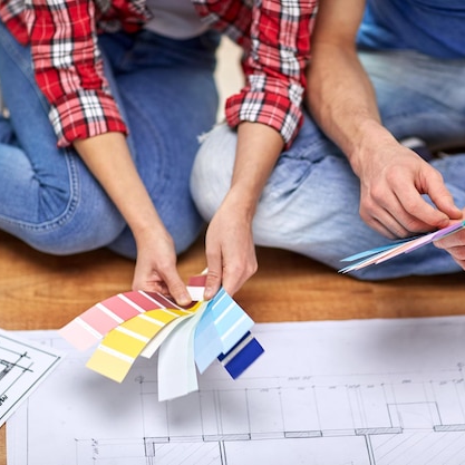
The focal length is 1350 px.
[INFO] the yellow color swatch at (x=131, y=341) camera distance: 1.8 meters
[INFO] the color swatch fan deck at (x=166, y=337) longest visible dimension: 0.3 meters
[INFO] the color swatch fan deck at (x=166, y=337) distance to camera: 1.9 meters
